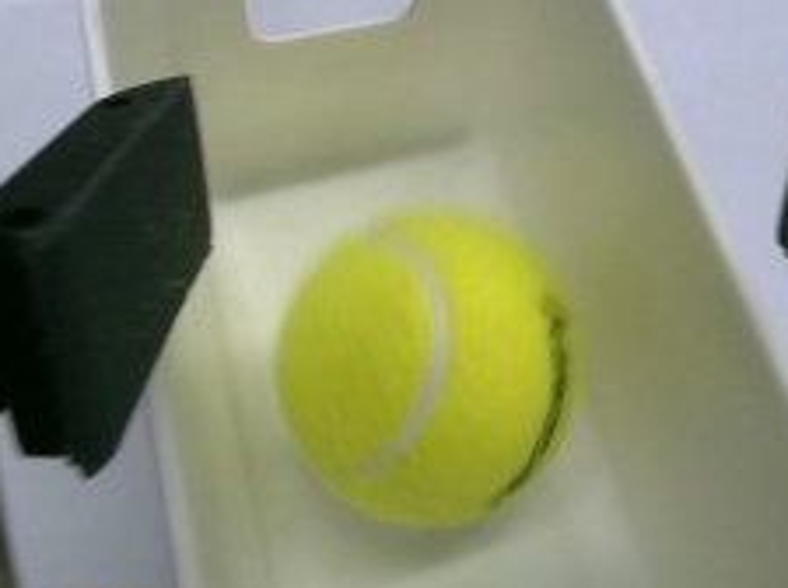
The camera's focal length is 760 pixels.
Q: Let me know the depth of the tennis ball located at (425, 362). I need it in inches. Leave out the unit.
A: 5.7
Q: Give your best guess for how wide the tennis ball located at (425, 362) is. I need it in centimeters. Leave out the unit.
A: 6.2
